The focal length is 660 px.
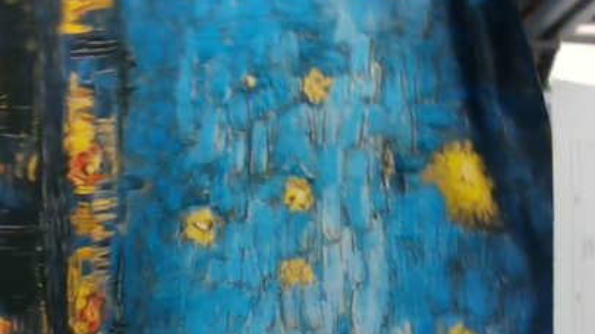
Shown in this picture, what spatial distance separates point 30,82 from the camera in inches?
18.48

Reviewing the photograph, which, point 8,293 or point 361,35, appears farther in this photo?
point 361,35

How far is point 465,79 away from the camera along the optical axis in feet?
1.616

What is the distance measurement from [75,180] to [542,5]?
33.1cm

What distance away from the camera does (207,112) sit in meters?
0.476

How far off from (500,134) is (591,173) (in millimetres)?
64

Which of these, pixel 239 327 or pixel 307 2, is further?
pixel 307 2

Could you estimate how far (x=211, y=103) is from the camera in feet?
1.567

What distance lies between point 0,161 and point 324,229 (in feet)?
0.771

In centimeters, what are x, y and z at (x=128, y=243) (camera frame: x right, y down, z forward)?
(-11.8, 5.4, 45.3)

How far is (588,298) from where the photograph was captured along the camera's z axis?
45.9 cm

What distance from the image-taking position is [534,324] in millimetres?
464

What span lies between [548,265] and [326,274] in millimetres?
151

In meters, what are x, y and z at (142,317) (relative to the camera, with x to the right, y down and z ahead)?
(-0.105, 0.103, 0.444)

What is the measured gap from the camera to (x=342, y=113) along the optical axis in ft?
1.590

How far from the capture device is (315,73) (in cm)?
48.9

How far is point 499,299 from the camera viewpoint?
1.530 feet

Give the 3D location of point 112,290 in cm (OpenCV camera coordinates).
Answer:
(-12.7, 8.5, 44.6)

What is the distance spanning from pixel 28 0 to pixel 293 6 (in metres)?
0.198

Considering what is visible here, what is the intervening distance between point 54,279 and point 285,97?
8.15 inches
